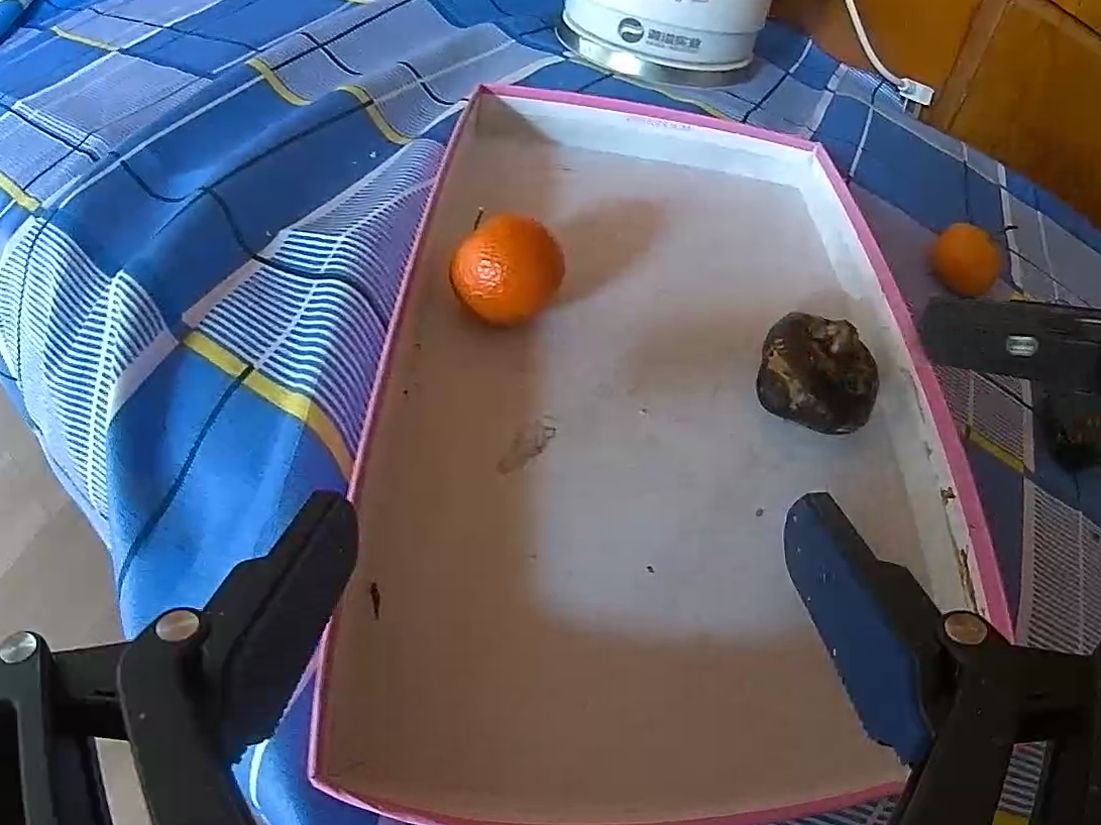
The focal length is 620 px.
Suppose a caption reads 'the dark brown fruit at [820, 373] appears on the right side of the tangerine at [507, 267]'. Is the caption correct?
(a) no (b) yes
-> (b)
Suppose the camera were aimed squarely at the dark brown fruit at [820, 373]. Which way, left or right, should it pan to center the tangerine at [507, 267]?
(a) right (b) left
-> (b)
